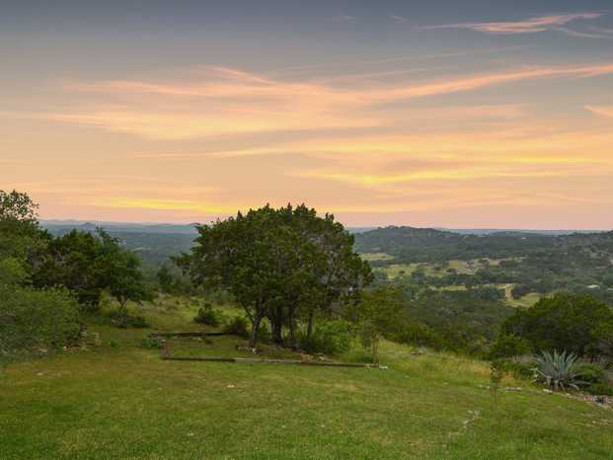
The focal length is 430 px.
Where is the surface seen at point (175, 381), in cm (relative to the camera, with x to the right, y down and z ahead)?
(-647, 747, 2107)

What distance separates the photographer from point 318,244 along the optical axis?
116ft

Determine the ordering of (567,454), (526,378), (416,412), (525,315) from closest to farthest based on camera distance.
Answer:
1. (567,454)
2. (416,412)
3. (526,378)
4. (525,315)

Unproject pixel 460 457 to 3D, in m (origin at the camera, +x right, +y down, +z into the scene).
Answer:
(4.70, 6.96, 13.26)

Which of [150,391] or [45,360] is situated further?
[45,360]

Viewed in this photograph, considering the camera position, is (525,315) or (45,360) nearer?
(45,360)

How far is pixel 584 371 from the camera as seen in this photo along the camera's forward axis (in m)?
27.6

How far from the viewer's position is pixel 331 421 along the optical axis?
16.0 m

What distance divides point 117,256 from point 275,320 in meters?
14.4

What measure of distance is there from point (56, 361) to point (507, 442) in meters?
22.3

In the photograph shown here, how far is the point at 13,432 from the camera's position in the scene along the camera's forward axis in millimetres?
13307

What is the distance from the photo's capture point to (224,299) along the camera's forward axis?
65.4 m

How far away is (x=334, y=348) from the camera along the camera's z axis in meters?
34.4

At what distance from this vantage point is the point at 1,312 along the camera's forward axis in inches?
503

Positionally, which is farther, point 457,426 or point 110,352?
point 110,352

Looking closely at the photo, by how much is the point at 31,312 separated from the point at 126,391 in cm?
617

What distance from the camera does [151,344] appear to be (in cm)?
3008

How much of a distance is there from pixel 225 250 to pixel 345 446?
22.3 m

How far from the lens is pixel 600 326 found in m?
36.6

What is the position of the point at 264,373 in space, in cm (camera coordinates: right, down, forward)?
(-242, 818, 2442)

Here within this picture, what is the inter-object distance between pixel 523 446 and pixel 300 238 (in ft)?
70.6

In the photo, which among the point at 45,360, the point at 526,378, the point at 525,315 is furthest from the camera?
the point at 525,315

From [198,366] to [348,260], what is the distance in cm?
1497
